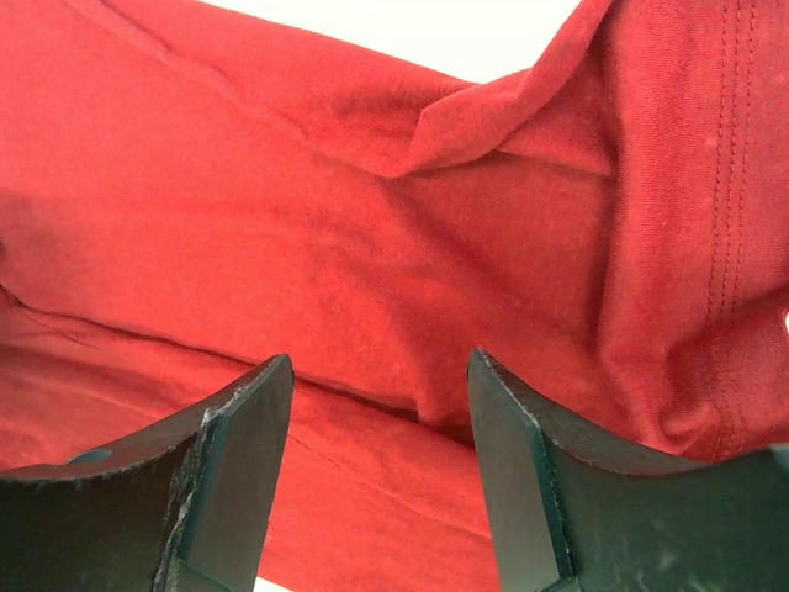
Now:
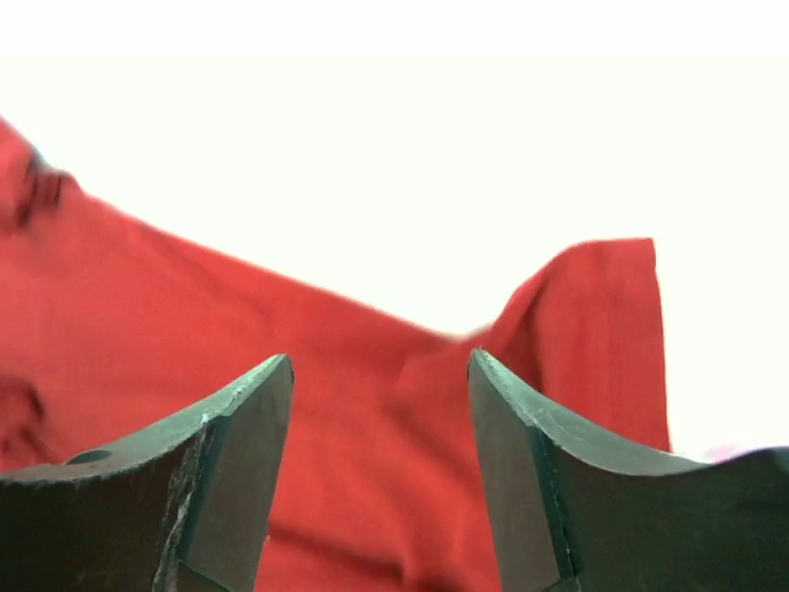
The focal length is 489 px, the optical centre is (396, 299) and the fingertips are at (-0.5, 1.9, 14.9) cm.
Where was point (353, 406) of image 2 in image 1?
[353, 200]
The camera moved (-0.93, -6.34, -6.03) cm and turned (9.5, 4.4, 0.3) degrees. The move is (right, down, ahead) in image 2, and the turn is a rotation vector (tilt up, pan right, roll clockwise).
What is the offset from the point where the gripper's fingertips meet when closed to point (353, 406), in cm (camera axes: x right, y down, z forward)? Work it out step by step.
Match in image 1: (353, 200)
Lens distortion: small
Without the rotation = (353, 200) rotated by (-9.5, -4.4, -0.3) degrees = (316, 282)
Parallax in y = 282 - 406 = -124 px
Pixels from centre = 282 - 299 = -17 px
Depth = (focal length * move down - pixels from centre * move ahead) / parallax = (489 * (-6.34) - (-17) * (-6.03)) / (-124) = (-3100.26 - 102.51) / (-124) = -3202.77 / (-124) = 25.8 cm
Right of the camera = (x - centre x) * depth / focal length = (353 - 396) * 25.8 / 489 = -2.3 cm
Down from the camera = (y - centre y) * depth / focal length = (406 - 299) * 25.8 / 489 = 5.6 cm
Offset = (right, down, depth) - fingertips = (-2.3, 5.6, 25.8) - (-0.5, 1.9, 14.9) = (-1.8, 3.7, 10.9) cm
Between the fingers? no
